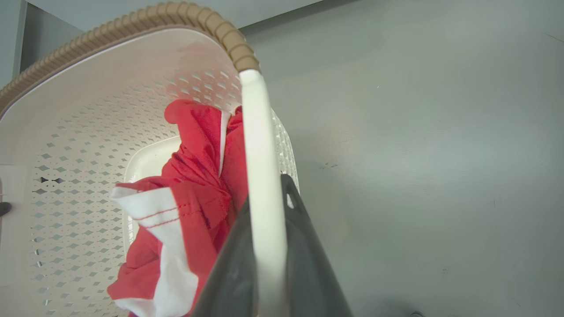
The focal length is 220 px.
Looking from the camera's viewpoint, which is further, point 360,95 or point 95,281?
point 360,95

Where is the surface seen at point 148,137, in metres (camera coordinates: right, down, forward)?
(-0.160, -0.044, 0.260)

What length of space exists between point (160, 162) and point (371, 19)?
421 mm

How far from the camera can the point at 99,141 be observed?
237mm

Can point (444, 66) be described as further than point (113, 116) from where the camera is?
Yes

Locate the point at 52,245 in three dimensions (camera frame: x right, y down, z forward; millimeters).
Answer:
(-235, 75, 213)

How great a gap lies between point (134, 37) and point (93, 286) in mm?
259

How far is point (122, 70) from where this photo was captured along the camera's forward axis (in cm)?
17.6

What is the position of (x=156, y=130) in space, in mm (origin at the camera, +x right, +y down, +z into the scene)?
(-146, -51, 253)

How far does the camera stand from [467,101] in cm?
31.6

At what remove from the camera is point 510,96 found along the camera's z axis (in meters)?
0.30

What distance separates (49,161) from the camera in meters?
0.21

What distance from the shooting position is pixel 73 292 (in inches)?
8.57

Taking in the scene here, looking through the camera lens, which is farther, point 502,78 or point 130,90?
point 502,78

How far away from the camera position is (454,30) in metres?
0.33

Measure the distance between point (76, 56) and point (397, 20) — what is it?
0.45 metres

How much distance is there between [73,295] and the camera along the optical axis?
0.22m

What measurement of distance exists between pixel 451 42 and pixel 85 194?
0.55 meters

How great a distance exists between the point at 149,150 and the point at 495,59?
0.51 meters

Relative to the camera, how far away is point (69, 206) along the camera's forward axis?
228mm

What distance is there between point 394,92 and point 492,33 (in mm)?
166
